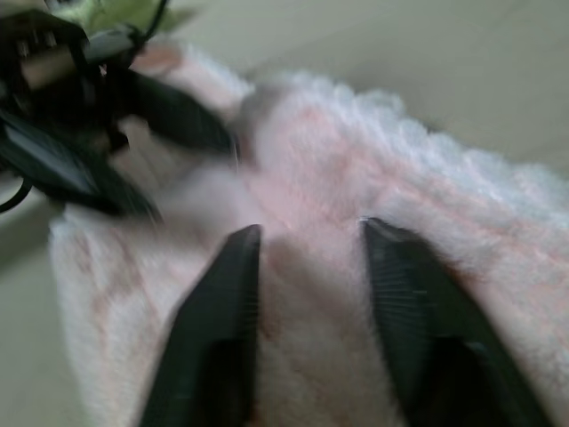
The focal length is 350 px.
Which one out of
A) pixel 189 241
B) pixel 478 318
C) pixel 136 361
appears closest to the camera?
pixel 478 318

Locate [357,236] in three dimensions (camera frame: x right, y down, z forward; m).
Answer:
(0.021, 0.007, 0.099)

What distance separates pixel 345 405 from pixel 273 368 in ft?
0.06

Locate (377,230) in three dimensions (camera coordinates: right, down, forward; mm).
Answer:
(24, 5, 87)

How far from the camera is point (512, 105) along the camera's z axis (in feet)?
0.39

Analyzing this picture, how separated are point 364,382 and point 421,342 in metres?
0.02

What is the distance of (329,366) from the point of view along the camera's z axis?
0.260ft

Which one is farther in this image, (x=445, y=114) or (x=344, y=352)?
(x=445, y=114)

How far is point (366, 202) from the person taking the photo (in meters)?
0.10

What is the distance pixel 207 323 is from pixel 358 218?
5.5 cm

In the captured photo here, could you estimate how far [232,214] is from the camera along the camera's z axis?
0.12 metres

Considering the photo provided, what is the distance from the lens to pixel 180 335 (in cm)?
6.2

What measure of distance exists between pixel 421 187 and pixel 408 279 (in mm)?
31

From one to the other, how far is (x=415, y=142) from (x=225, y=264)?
2.61 inches

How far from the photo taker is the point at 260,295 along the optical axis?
3.74 inches

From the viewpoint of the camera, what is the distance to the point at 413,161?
3.81 inches

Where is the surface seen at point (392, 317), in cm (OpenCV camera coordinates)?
(2.3, 2.2, 7.2)

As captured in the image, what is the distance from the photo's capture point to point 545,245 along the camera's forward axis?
0.234 feet

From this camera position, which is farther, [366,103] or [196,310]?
[366,103]

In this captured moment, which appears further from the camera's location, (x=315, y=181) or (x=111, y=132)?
(x=111, y=132)

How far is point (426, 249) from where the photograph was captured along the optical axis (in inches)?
3.09

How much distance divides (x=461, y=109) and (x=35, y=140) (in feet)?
0.47

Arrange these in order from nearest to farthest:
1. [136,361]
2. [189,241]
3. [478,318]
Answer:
[478,318] → [136,361] → [189,241]
